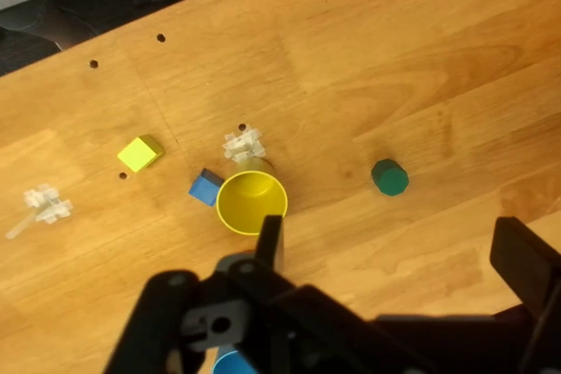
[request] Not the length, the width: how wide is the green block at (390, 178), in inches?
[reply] Around 2.1 inches.
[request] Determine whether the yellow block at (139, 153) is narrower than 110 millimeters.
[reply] Yes.
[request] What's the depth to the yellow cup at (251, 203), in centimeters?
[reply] Around 49.8 centimeters.
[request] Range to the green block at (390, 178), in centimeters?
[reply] Around 48.6 centimeters.
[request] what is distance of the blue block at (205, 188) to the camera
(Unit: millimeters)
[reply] Around 474 millimeters.
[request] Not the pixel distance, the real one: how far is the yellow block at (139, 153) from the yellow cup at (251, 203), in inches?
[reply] Around 5.6 inches.
